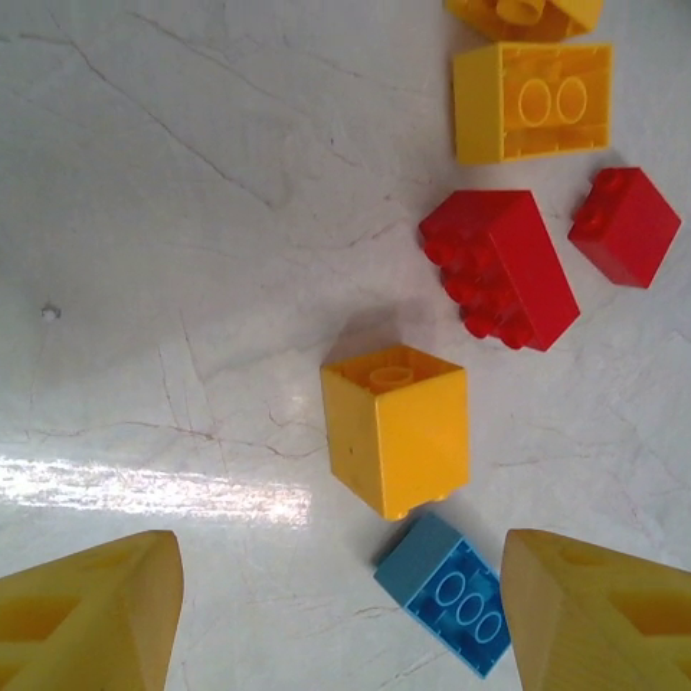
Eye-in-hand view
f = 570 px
Q1. If you flipped this picture across its horizontal axis, on which side of the yellow lego near [396, 409] would the yellow brick near [506, 20] be: right or left?
Options: left | right
A1. right

Q2. After turning the printed photo 180 degrees, which side of the yellow brick near [506, 20] is the yellow lego near [396, 409] on, right or left?
Options: right | left
A2. right

Q3. In a top-to-bottom list of what's in the photo, would the yellow lego near [396, 409] be placed after the blue lego near [435, 575]?
Options: yes | no
A3. no

